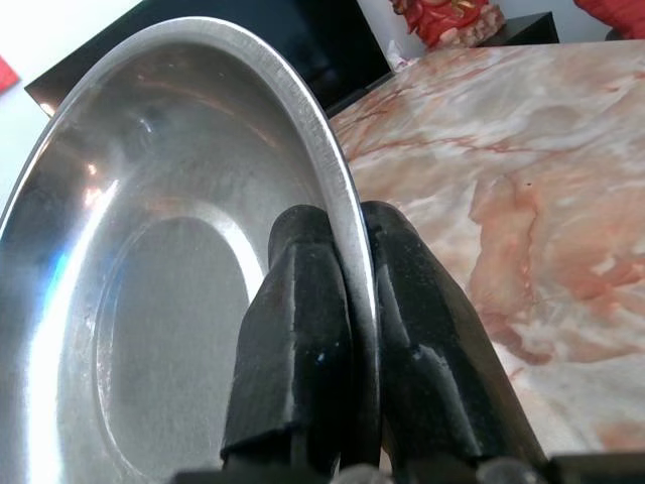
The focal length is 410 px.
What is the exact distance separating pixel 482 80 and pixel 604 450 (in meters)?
0.50

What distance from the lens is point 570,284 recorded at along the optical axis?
228 millimetres

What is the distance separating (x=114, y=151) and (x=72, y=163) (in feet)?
0.07

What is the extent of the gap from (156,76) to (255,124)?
1.72 inches

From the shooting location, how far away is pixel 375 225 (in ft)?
0.25

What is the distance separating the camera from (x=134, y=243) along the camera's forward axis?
173mm

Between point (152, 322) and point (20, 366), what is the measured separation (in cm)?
7.2

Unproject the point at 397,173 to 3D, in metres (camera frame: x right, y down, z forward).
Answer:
(0.091, -0.075, 0.470)

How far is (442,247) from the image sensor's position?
1.045 ft

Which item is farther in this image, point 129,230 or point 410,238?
point 129,230

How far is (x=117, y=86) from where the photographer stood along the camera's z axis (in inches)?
5.82

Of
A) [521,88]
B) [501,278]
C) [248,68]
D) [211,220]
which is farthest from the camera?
[521,88]

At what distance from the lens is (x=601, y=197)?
265 millimetres

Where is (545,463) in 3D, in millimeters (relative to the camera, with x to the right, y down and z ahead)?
(35, 34, 62)

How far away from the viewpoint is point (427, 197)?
390 mm

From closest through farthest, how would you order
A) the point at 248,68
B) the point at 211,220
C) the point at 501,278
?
the point at 248,68 < the point at 211,220 < the point at 501,278

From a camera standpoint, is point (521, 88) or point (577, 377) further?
point (521, 88)

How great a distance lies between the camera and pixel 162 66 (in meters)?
0.13

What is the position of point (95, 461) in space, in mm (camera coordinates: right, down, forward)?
(-84, 84, 152)

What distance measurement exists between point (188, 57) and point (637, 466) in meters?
0.14

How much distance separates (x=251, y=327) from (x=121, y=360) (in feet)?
0.40

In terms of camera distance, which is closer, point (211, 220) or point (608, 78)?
point (211, 220)

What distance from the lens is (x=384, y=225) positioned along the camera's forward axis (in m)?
0.07
